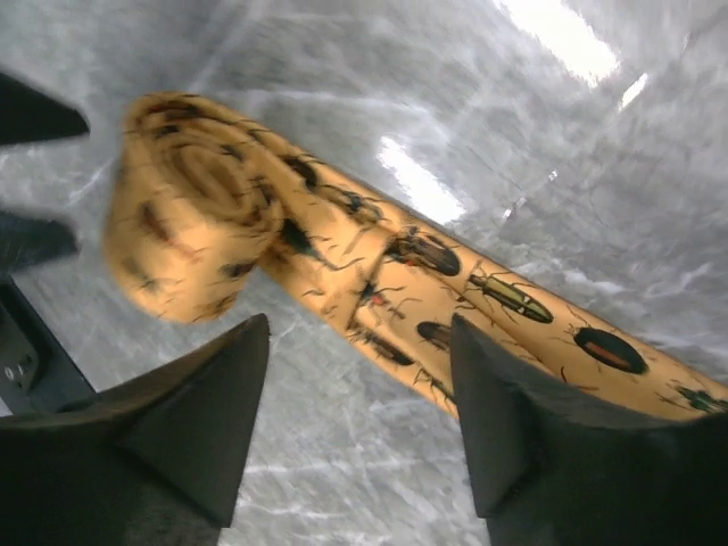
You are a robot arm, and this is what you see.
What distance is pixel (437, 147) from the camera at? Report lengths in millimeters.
164 mm
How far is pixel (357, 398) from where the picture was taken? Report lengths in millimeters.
213 mm
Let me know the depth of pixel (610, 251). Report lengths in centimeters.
14.7 cm
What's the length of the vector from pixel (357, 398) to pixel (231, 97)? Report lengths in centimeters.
15.1 cm
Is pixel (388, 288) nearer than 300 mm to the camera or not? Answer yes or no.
yes
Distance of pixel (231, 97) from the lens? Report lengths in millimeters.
202 mm
